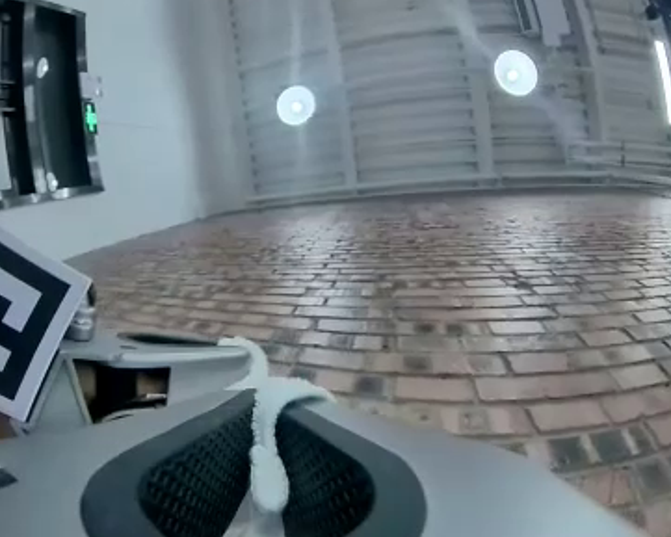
The estimated depth of point <112, 15> from the camera is 1.7 m.
The depth of point <233, 25> is 3.6 m.
Point <374, 77> has a depth from the camera of 3.7 m.
When point <447, 318> and point <244, 80> are compared by distance to the camera, the closer is point <447, 318>.
Point <236, 430> lies at roughly 0.1 m from the camera.
The z-distance from the camera to point <192, 108> is 3.3 m.
